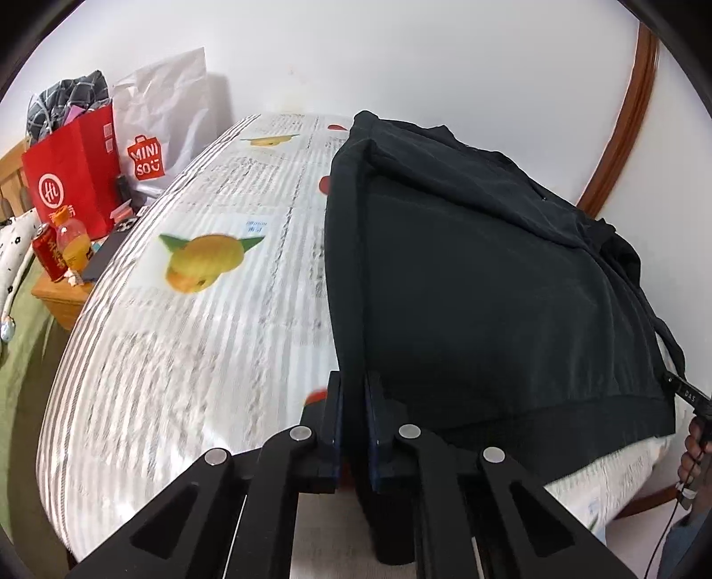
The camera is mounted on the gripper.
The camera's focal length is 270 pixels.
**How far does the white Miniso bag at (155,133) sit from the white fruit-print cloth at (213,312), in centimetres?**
approx. 47.0 centimetres

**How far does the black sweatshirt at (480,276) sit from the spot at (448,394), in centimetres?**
approx. 10.4 centimetres

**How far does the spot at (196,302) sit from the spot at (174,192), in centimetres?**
approx. 15.8 centimetres

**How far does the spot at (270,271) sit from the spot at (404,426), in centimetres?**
approx. 12.9 centimetres

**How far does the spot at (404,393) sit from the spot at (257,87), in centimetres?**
approx. 61.2 centimetres

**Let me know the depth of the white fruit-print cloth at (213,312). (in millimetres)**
approx. 142 millimetres

